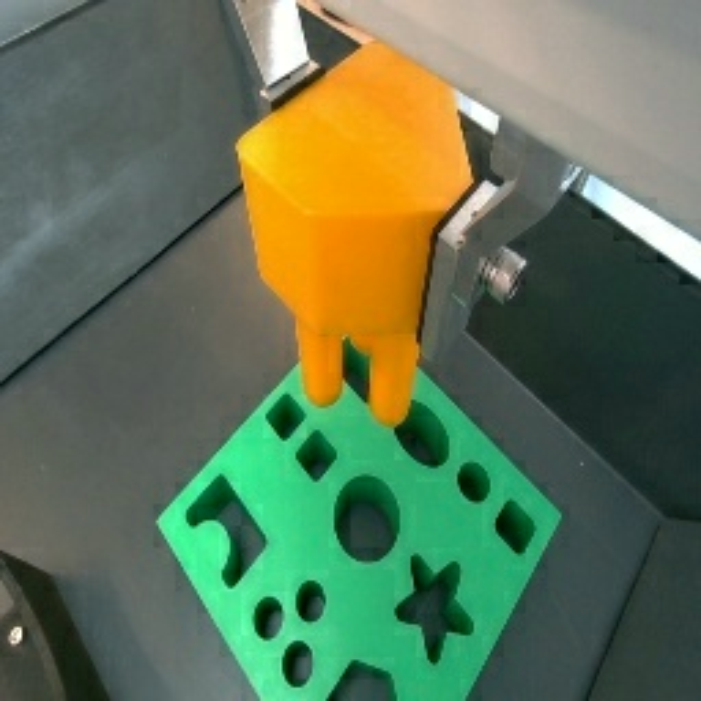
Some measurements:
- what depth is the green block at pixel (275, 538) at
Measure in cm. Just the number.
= 32.9
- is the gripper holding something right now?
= yes, it's got an orange piece between its jaws.
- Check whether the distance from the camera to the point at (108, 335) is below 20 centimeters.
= nope
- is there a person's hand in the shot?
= no, no hand in view
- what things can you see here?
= orange pegged piece, green board with cutouts, metal gripper jaws, dark grey surfaces
